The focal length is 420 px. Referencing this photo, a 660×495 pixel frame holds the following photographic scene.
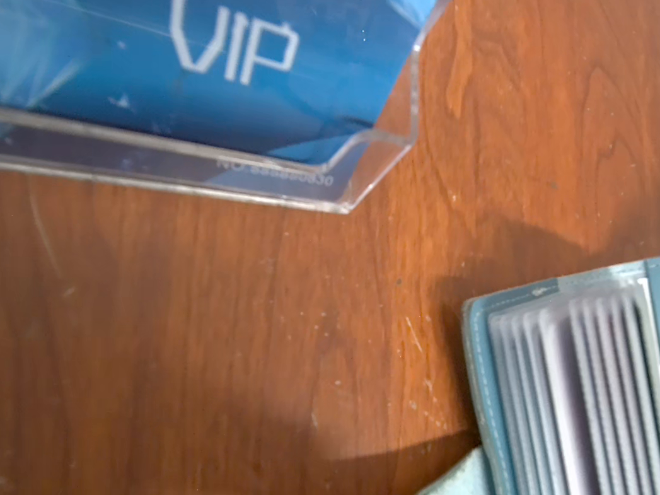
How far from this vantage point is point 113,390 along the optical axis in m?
0.09

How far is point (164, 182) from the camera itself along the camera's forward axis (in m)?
0.10

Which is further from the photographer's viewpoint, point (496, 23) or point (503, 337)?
point (496, 23)

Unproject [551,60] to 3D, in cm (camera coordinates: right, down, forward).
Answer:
(9.2, -7.1, 17.5)

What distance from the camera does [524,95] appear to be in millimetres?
163

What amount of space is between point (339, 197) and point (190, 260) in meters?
0.04

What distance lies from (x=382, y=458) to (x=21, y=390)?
0.08 metres

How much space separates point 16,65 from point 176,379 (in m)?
0.06

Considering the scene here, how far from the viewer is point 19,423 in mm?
83

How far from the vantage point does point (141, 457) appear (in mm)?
89

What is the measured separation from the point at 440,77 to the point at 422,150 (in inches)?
1.04

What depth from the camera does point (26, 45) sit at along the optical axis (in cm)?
7.6

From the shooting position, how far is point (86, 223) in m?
0.09

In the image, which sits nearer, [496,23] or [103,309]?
[103,309]

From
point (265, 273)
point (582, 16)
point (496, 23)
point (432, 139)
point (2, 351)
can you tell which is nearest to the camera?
point (2, 351)

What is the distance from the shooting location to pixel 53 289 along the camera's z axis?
9.0cm

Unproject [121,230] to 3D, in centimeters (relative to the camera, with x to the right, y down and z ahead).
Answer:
(-4.3, -0.2, 9.7)
